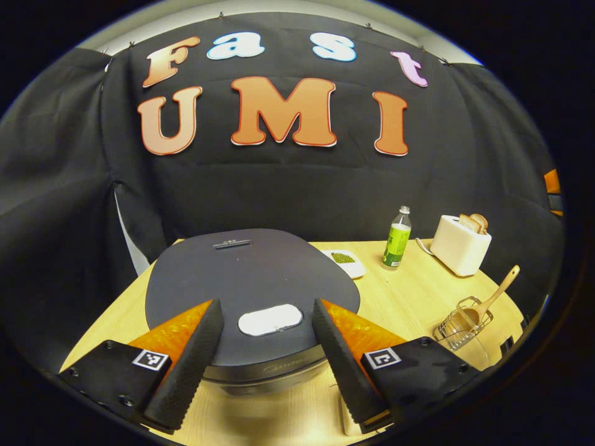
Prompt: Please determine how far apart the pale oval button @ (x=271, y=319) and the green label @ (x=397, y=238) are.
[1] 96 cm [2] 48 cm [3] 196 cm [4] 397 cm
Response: [2]

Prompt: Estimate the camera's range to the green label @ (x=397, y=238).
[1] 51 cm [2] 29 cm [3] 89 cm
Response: [1]

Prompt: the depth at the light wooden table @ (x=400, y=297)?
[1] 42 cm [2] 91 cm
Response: [1]

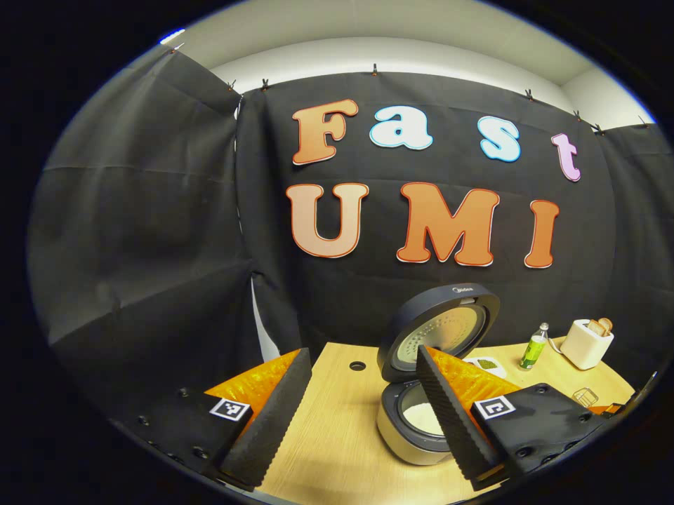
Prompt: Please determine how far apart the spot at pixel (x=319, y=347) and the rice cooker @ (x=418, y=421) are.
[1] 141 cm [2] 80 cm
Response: [2]

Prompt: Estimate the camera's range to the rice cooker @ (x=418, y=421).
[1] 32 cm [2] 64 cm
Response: [1]

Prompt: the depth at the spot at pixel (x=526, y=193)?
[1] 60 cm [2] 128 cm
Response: [1]

